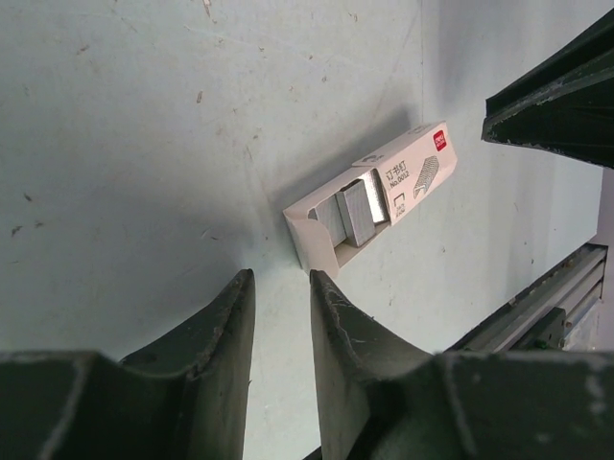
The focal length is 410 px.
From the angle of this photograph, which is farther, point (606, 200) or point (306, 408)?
point (606, 200)

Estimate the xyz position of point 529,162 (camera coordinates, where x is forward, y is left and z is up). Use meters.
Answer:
(0.346, -0.181, 0.055)

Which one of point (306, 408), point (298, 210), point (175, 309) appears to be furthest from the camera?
point (306, 408)

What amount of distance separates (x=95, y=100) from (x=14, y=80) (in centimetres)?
1.9

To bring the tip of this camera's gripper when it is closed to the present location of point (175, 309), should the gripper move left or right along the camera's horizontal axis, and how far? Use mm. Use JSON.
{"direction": "left", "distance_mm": 34}

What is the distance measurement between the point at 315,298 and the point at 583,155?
0.16 m

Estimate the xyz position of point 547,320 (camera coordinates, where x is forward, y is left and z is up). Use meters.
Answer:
(0.416, -0.235, -0.089)

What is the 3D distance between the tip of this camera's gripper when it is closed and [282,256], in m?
0.02

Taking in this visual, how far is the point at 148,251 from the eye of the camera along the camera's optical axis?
12.4cm

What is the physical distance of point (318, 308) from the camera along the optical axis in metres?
0.11

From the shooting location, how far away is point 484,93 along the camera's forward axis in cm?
27.3

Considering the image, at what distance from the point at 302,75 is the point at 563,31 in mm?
324

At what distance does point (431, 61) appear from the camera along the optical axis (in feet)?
0.73

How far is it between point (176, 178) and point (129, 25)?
0.04m

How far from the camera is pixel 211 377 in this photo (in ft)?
0.21

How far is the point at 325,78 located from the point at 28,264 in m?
0.13

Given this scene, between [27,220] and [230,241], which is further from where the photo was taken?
[230,241]

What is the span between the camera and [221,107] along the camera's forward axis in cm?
13.6

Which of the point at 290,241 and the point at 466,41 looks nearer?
the point at 290,241

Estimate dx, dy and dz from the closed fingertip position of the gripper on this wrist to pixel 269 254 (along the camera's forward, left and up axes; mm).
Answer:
(10, 5, 9)

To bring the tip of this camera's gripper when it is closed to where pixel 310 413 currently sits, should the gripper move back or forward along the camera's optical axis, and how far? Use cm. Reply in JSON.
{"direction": "forward", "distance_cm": 3.9}

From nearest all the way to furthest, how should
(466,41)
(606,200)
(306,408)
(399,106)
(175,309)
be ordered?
(175,309) < (306,408) < (399,106) < (466,41) < (606,200)

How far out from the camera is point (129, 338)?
0.12 metres

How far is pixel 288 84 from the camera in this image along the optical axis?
6.12 inches

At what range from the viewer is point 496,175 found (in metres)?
0.30

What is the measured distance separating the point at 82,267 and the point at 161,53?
2.61 inches

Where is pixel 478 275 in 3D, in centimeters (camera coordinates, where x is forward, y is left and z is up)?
(30.1, -12.2, -3.3)
